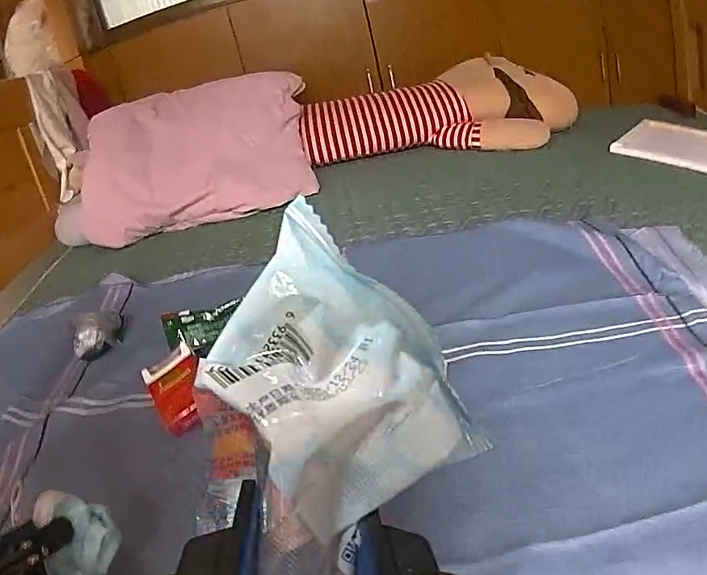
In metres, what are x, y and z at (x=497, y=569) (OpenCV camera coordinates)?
(0.092, 0.167, 0.259)

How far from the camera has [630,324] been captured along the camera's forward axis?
1.465ft

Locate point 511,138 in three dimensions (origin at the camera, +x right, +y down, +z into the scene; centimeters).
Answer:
(35.0, -33.6, 103.3)

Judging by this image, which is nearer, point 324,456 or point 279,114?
point 324,456

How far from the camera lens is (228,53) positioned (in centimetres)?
133.4

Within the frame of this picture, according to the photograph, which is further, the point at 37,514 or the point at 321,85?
the point at 321,85

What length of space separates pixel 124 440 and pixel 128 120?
0.868 m

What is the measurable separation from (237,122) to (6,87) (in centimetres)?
57.3

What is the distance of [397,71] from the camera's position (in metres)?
1.387

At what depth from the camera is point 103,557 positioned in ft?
0.797

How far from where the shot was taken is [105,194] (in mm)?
919

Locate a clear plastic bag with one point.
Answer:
[340, 395]

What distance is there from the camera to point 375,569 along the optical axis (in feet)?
0.262

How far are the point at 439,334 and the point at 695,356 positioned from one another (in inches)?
10.22

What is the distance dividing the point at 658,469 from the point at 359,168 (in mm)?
883

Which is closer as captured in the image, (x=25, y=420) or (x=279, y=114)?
(x=25, y=420)

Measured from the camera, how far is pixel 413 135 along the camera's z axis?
43.76 inches

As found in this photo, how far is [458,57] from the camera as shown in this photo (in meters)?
1.371
